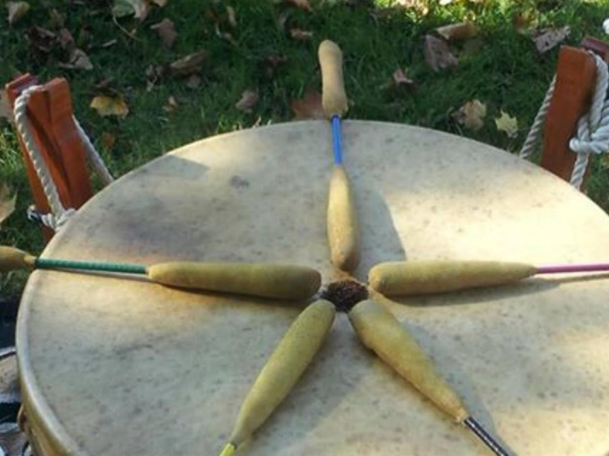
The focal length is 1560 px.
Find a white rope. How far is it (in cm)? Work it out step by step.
Location: (42, 166)
Opposite edges: (25, 89), (69, 216)
Size in pixels = √((69 − 25)² + (216 − 89)²) = 134 px
Actual size ≈ 15.8 cm
Depth = focal length × actual size ÷ size in pixels = 1560 × 15.8 ÷ 134 = 183.9 cm
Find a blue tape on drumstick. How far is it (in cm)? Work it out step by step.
Location: (336, 139)
Opposite edges: (335, 115), (338, 164)
Size in pixels = √((338 − 335)² + (164 − 115)²) = 49 px
Actual size ≈ 5.7 cm
Depth = focal length × actual size ÷ size in pixels = 1560 × 5.7 ÷ 49 = 181.5 cm
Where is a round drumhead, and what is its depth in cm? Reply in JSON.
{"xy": [349, 402], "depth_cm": 149.5}
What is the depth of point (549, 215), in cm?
170.8
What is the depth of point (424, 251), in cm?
165.5
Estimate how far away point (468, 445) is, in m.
1.463
